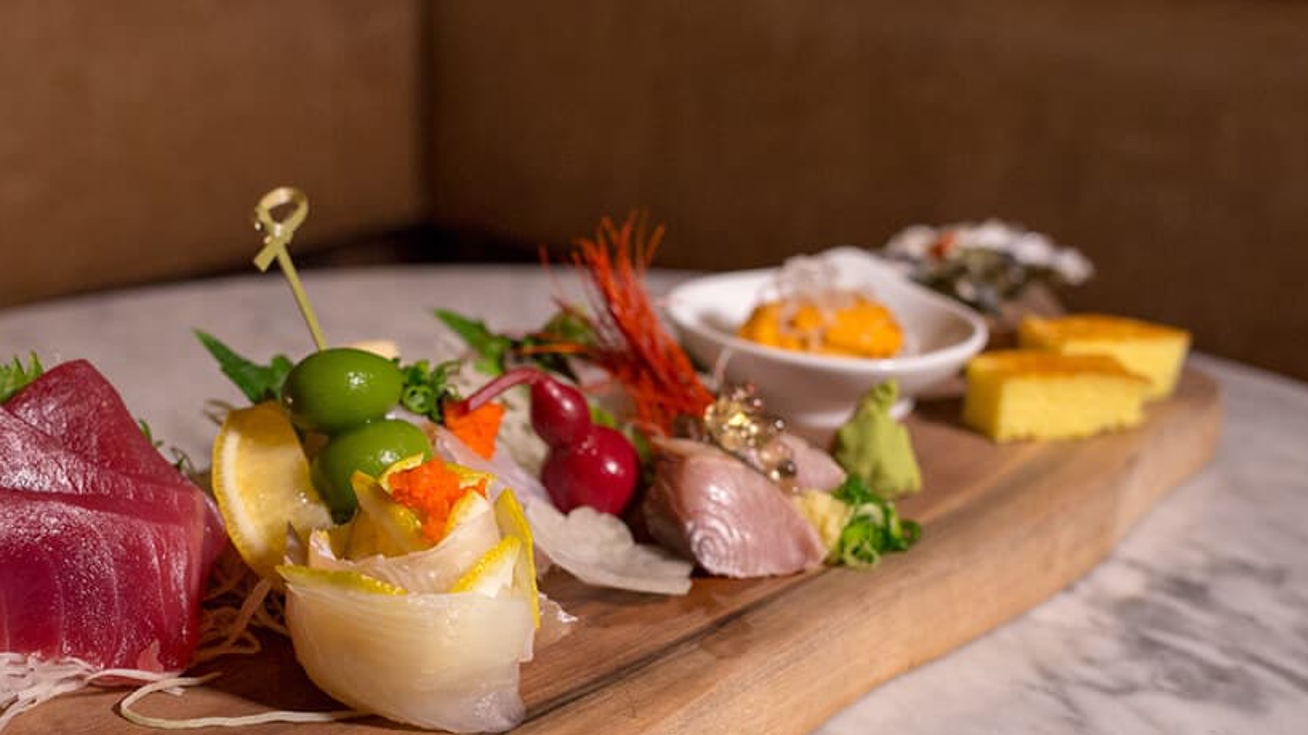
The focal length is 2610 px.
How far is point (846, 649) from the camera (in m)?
0.59
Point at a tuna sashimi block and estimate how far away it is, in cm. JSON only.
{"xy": [60, 537], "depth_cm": 54.7}
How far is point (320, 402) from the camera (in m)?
0.57
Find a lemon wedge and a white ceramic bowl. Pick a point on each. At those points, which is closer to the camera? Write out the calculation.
Lemon wedge: pixel (263, 484), depth ~ 58.2 cm
White ceramic bowl: pixel (818, 372), depth ~ 69.5 cm
Compare the depths: 58.2 < 69.5
Closer to the camera: lemon wedge
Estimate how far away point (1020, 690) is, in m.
0.60
